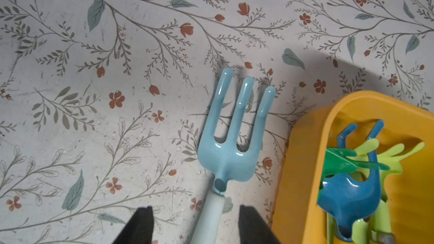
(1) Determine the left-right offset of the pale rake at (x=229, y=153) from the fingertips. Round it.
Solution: 4 cm right
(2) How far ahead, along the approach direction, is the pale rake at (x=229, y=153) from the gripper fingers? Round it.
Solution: approx. 10 cm
